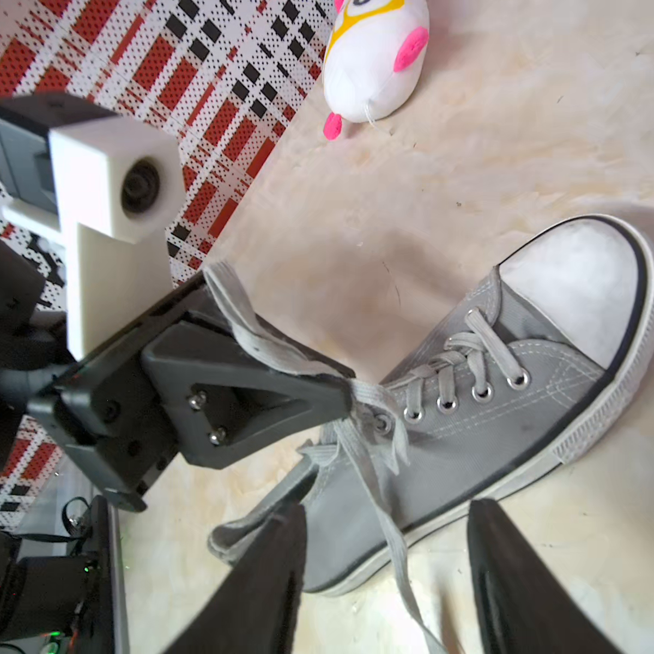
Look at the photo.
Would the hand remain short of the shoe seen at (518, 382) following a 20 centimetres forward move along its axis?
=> No.
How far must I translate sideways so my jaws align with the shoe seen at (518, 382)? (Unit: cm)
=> Right 6.0 centimetres.
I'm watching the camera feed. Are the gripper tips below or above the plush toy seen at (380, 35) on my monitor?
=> Below.
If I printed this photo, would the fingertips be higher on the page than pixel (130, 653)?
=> Yes.
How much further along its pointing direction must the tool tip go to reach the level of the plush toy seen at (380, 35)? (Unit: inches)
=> 13.1 inches.
